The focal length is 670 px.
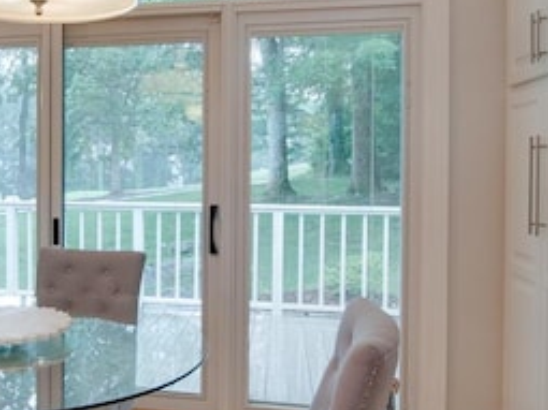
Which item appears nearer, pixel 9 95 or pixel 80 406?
pixel 80 406

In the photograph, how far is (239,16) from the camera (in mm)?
3176

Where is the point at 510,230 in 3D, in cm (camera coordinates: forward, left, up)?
(310, -94, -10)

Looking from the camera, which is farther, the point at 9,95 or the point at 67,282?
the point at 9,95

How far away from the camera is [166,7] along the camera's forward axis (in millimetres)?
3152

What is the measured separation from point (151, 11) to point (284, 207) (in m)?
1.14

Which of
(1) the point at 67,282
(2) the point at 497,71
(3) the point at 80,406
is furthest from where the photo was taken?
(2) the point at 497,71

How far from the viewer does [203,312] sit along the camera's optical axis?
3.28m

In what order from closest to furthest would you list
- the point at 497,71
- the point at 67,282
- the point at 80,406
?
the point at 80,406 < the point at 67,282 < the point at 497,71

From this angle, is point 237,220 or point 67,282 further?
point 237,220

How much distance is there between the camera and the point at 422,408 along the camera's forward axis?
323cm

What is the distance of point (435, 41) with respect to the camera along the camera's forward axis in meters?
3.13

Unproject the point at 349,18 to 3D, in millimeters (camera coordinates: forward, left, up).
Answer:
(3171, -319, 853)

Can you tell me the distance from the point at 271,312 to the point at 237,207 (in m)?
0.57

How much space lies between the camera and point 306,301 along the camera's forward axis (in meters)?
3.43

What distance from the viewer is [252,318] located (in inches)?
132

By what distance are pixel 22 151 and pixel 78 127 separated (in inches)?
12.9

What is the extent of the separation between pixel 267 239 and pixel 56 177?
1089mm

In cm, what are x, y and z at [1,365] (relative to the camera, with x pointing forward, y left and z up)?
(170, 72, -43)

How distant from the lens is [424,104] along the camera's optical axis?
3.15 metres

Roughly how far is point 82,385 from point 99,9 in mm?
1086

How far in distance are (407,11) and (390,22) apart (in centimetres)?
8

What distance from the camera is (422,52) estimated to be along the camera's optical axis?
3.14m
